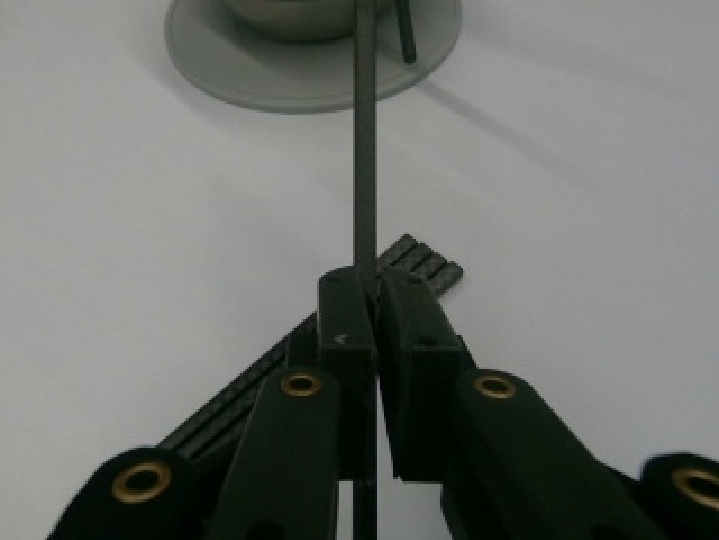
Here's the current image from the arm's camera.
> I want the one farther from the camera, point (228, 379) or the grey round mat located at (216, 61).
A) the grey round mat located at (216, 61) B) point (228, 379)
A
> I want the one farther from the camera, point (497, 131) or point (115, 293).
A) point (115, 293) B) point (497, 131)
B
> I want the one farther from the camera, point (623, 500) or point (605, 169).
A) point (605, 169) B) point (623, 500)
A
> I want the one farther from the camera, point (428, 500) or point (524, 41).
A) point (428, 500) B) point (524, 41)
B
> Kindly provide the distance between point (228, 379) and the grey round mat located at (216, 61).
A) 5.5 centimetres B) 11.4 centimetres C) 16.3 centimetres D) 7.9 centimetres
C
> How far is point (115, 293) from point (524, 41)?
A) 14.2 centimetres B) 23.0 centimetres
B
